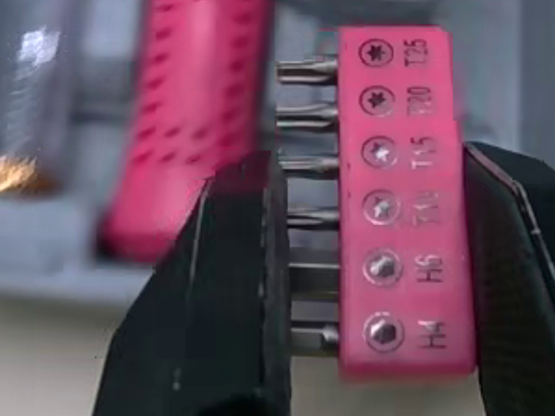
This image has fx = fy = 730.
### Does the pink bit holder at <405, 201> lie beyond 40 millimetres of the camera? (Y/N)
Y

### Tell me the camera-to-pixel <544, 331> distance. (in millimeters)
61

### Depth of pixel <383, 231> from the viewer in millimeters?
88

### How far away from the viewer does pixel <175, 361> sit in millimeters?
63

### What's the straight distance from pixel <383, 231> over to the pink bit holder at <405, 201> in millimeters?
5

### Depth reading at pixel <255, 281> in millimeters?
67

